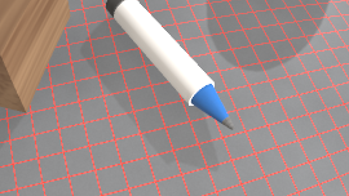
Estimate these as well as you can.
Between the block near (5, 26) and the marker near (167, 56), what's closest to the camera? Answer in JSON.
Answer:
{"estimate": "block"}
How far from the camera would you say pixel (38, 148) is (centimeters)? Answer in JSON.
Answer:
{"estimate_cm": 15.7}
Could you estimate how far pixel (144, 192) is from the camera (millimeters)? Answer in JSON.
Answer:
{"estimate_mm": 152}
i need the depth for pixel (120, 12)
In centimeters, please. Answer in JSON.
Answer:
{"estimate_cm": 18.4}
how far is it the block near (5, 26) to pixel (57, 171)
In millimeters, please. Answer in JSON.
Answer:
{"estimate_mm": 60}
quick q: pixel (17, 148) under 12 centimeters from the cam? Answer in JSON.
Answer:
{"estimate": false}
